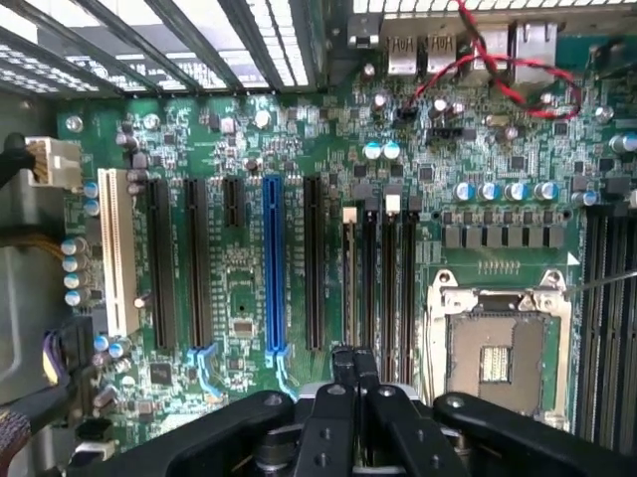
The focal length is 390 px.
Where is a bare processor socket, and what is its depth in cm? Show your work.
Position in the image: (497, 358)
Edge pixels: (422, 343), (568, 349)
Apparent span = sqrt((568 - 422)^2 + (349 - 343)^2) = 146 px
True span: about 7.7 cm
Distance = focal length * true span / apparent span = 390 * 7.7 / 146 = 20.6 cm
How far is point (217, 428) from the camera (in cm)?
8.8
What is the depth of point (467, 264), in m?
0.203
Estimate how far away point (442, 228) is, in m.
0.200
